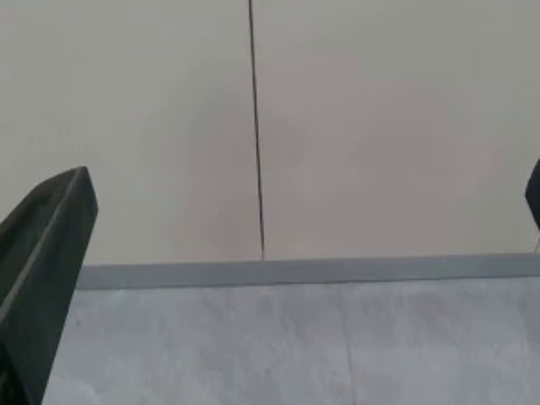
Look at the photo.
Tell me how far into the scene the double cabinet doors at (235,40) sits, measured from the camera. Measure in cm. 67.1 cm.
nearer the camera? the spot at pixel (148,329) or the spot at pixel (499,185) The spot at pixel (499,185).
Answer this for the image: the spot at pixel (325,322) closer to the camera than the spot at pixel (206,44)? (Y/N) N.
